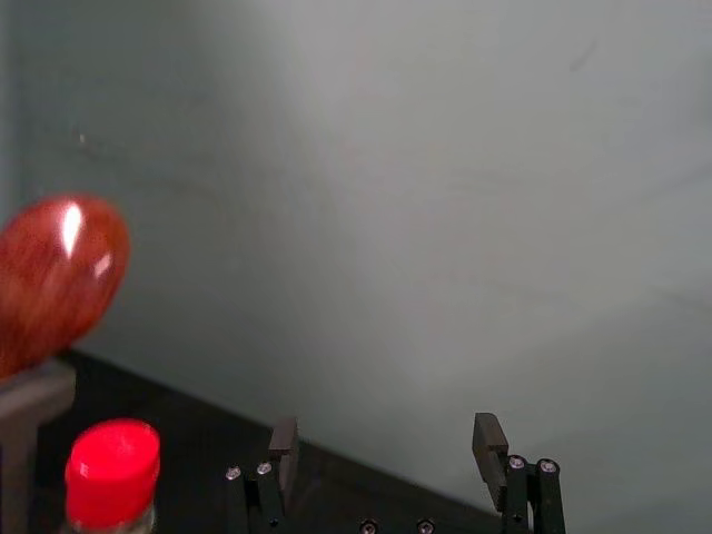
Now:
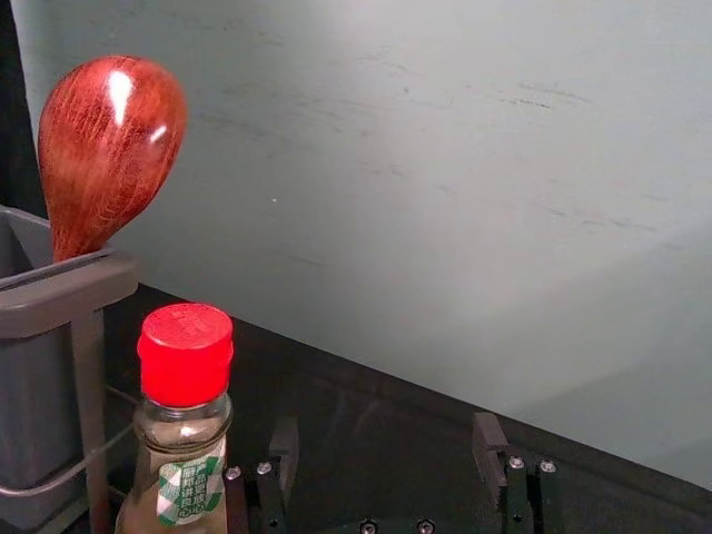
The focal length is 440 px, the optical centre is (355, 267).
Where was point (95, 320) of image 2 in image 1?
[27, 437]
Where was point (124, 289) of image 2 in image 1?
[60, 403]
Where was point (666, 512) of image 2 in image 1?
out of view
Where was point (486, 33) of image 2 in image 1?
[432, 123]
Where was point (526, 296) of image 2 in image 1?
[473, 363]
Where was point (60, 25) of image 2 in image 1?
[28, 89]
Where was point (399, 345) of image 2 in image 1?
[352, 409]
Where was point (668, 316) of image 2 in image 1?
[601, 384]
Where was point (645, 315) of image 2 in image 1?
[581, 382]
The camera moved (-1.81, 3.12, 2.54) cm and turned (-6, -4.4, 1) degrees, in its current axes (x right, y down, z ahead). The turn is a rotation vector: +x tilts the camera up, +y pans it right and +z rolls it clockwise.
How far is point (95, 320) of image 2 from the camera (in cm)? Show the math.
Same point in image 1: (27, 437)
Lens distortion: small
Without the rotation = (27, 437) rotated by (6, 4.4, -1) degrees = (89, 384)
Parallax in y = 384 - 320 = 64 px
Pixels from centre = 384 - 267 = 117 px
Depth = (focal length · move down - pixels from centre · move ahead) / parallax = (440 · 3.12 - 117 · 2.54) / 64 = (1372.8 - 297.18) / 64 = 1075.62 / 64 = 16.8 cm
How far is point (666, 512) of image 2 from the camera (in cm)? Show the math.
Same point in image 1: out of view, so can't triangulate
Depth ≈ 32.1 cm
